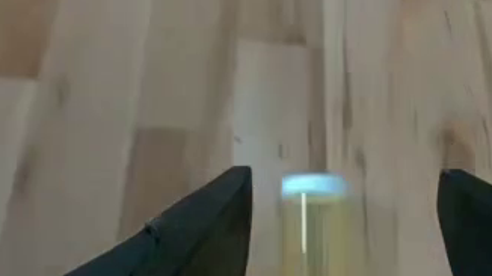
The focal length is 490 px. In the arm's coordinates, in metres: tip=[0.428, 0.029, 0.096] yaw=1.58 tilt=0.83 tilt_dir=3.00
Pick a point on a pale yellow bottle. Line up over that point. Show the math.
Pale yellow bottle: at (310, 261)
Going straight down, the gripper lands at: (293, 266)
Offset right in the picture ~ 0.007 m
Offset up in the picture ~ 0.003 m
Picture right, in the arm's axes = (cos(yaw), sin(yaw)) = (cos(1.58), sin(1.58)) = (-0.009, 1.000)
Picture up, in the arm's axes = (-sin(yaw), cos(yaw)) = (-1.000, -0.009)
Move = offset right * picture right + offset up * picture up = 0.007 * (-0.009, 1.000) + 0.003 * (-1.000, -0.009) = (-0.003, 0.007) m
Target = tip + move = (0.428, 0.029) + (-0.003, 0.007) = (0.425, 0.036) m
Length of the move = sqrt((-0.003)**2 + 0.007**2) = 0.008 m
Lined up before the move (within 0.02 m)? 0.008 < 0.02, so yes
